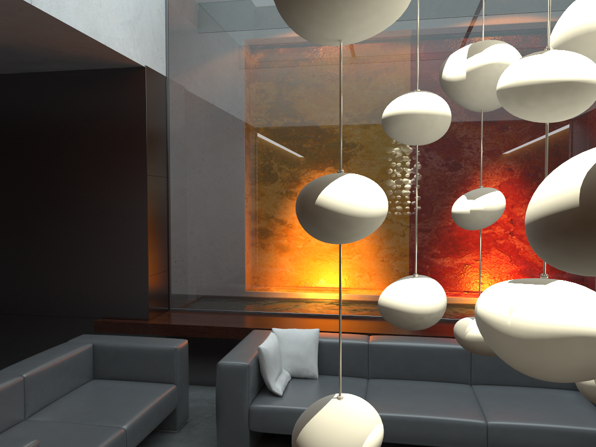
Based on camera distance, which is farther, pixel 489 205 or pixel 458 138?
pixel 458 138

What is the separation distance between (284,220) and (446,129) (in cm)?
458

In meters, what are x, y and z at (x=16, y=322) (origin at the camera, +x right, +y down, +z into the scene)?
(-2.84, 0.99, 5.20)

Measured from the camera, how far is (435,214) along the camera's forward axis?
4.88 m

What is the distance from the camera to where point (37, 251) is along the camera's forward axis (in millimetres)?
5109

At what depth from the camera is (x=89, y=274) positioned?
5.02 m

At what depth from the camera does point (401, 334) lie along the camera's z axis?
4410 millimetres

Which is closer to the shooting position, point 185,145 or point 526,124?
point 526,124

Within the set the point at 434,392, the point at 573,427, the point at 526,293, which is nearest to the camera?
the point at 526,293

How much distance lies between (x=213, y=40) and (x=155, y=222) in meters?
1.92

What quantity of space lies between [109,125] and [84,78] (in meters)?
0.52

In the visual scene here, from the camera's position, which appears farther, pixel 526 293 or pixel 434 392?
pixel 434 392

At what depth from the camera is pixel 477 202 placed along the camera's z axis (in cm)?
72

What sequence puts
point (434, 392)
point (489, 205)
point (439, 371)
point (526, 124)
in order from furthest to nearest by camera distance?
point (526, 124), point (439, 371), point (434, 392), point (489, 205)

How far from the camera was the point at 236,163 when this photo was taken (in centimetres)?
521

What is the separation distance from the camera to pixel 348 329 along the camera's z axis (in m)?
4.57

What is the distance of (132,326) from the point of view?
191 inches

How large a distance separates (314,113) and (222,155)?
1.02 meters

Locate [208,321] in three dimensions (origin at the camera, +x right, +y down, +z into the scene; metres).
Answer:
(-0.85, 0.93, 4.90)

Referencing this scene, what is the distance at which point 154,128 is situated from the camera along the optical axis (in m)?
5.03

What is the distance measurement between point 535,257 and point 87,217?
4239 mm

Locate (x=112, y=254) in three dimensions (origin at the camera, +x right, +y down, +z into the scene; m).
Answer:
(-1.78, 0.29, 4.97)

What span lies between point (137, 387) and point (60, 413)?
1.89ft
